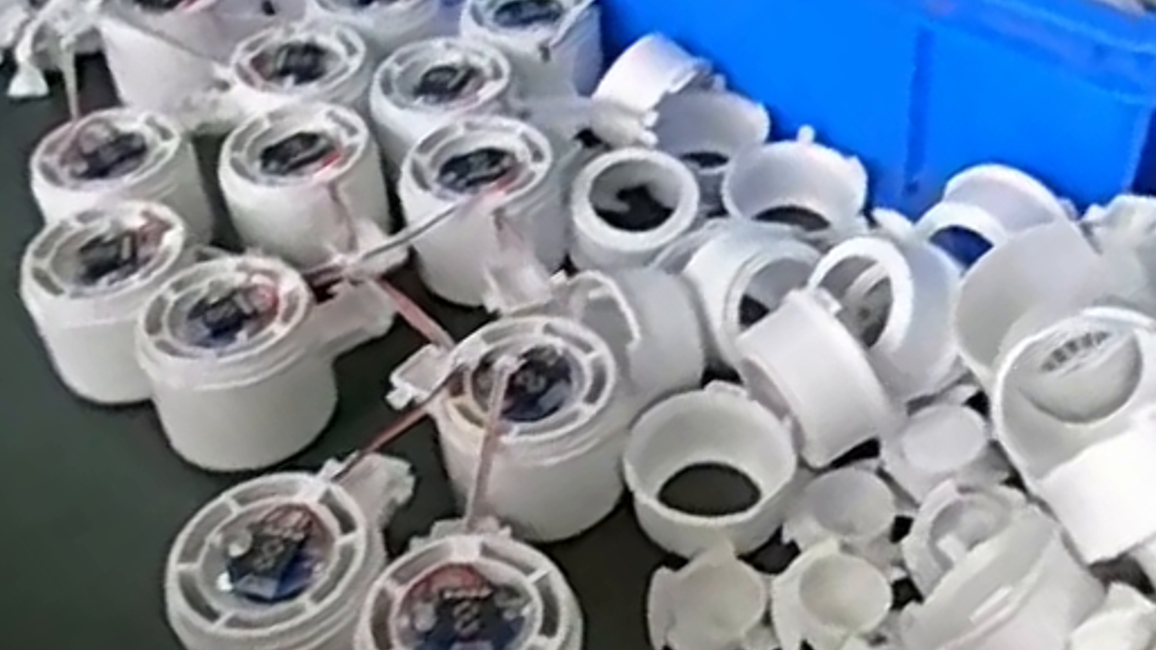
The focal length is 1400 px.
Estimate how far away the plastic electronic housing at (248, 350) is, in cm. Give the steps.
Edge pixels: (137, 323), (393, 323)
Actual span ≈ 8.7 cm
Span in pixels = 393 − 137 = 256 px
Depth = focal length × actual span ÷ span in pixels = 1400 × 8.7 ÷ 256 = 47.6 cm
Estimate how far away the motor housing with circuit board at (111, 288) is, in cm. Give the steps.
Edge pixels: (113, 201), (113, 407)
Actual span ≈ 7.2 cm
Span in pixels = 407 − 201 = 206 px
Depth = focal length × actual span ÷ span in pixels = 1400 × 7.2 ÷ 206 = 48.9 cm
